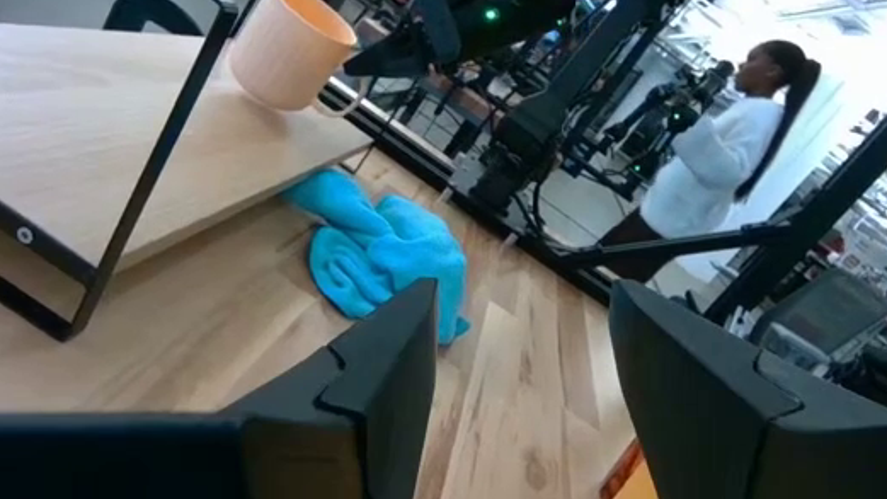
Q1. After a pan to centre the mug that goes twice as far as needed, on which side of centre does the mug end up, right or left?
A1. Right

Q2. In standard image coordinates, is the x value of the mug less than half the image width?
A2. Yes

